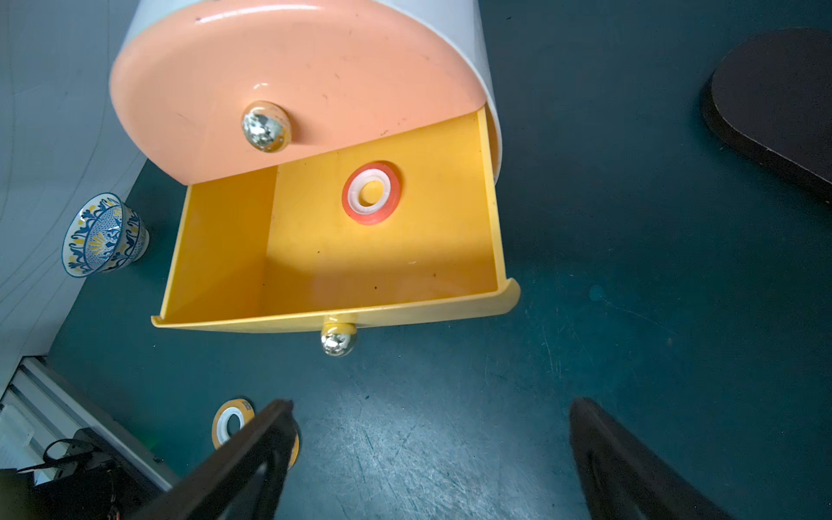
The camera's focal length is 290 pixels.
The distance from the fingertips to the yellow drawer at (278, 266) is 9 inches.
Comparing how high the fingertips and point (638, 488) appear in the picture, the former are higher.
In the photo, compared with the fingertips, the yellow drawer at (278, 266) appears higher.
